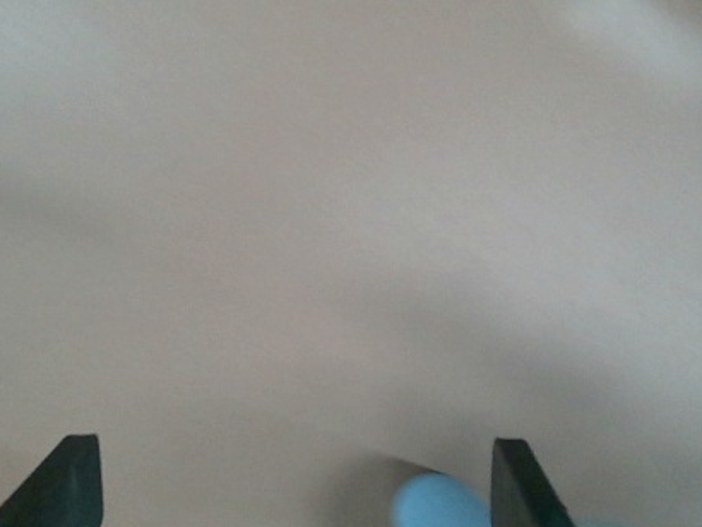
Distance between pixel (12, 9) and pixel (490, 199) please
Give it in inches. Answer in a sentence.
As the crow flies, pixel (12, 9) to pixel (490, 199) is 13.1 inches.
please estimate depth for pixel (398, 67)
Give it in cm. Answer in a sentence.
Pixel (398, 67) lies at roughly 43.9 centimeters from the camera.
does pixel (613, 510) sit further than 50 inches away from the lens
No
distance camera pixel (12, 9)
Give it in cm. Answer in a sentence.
The estimated depth of pixel (12, 9) from the camera is 39.5 centimeters.
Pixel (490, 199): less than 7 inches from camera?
No
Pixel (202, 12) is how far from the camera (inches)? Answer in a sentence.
From where the picture was taken, pixel (202, 12) is about 16.3 inches away.
